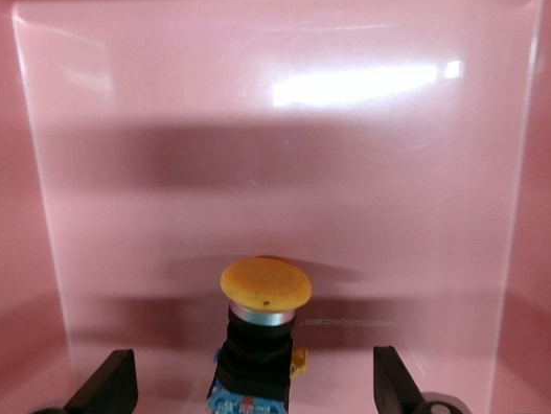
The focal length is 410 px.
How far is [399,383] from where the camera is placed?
12.3 cm

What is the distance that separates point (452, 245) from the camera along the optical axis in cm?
18.6

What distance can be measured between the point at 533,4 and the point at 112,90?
0.177 m

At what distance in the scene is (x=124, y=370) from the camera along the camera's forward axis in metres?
0.141

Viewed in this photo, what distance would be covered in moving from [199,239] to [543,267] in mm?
149

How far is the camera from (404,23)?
0.165 metres

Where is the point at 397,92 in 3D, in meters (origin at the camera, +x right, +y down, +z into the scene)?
(0.052, -0.049, 0.172)

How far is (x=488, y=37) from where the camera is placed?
0.536ft

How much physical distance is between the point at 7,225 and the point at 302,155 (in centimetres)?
13.2

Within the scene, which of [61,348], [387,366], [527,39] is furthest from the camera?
[61,348]

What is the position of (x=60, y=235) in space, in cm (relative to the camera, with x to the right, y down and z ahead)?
(-10.5, 1.4, 19.7)

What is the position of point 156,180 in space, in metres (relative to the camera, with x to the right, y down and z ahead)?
(-0.055, -0.012, 0.188)

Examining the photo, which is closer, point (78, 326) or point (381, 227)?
point (381, 227)

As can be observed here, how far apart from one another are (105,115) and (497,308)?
204mm

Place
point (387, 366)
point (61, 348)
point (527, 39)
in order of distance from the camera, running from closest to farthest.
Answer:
1. point (387, 366)
2. point (527, 39)
3. point (61, 348)

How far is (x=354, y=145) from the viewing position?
0.178 meters

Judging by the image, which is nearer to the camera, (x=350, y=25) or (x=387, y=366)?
(x=387, y=366)

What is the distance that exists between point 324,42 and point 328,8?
0.013 metres

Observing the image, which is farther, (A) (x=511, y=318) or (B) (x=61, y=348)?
(B) (x=61, y=348)

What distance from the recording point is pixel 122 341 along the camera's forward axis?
21.0cm

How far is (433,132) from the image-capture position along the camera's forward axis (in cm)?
17.5

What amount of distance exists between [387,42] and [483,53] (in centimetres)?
4.0

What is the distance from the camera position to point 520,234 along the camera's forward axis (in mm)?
174
